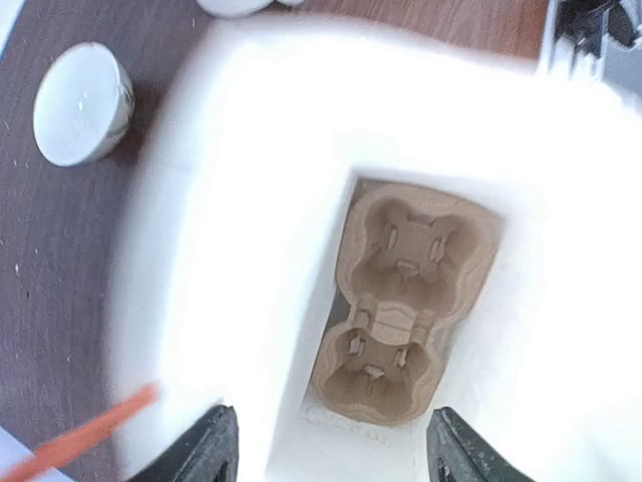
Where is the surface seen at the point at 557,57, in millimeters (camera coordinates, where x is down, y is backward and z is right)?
(-216, -276, 254)

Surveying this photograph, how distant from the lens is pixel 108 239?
0.31m

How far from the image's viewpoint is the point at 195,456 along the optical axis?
0.213 ft

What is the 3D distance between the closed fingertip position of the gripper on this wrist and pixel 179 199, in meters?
0.28

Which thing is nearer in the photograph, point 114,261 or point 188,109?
point 188,109

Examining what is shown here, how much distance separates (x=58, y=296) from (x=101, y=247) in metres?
0.10

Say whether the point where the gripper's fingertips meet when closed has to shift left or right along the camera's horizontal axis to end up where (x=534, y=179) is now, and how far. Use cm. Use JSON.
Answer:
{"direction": "right", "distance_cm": 20.7}

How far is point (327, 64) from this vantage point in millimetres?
285

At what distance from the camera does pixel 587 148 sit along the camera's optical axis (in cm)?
29.0

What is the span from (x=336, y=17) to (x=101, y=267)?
0.36 metres

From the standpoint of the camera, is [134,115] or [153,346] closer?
[134,115]

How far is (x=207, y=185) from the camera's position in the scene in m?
0.30

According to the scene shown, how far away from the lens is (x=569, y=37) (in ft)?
0.89

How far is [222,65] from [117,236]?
0.21 meters

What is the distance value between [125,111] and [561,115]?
43.9 centimetres

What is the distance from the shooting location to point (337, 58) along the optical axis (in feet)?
0.93

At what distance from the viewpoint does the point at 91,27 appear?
275 millimetres

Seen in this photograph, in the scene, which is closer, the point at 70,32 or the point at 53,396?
the point at 70,32

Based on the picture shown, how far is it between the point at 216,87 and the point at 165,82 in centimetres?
6.0

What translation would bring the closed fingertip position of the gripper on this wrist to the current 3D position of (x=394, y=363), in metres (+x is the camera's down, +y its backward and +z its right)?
(0.052, -0.209, 0.060)

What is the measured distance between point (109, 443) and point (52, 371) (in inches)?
5.06

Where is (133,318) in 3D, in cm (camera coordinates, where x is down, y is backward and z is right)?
(7.4, -32.3, -21.5)

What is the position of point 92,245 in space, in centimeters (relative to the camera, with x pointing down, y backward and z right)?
(-0.6, -31.2, -26.3)

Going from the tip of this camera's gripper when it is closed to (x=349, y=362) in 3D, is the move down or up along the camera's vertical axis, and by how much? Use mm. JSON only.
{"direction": "down", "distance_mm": 55}

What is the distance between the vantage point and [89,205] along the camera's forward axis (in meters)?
0.31
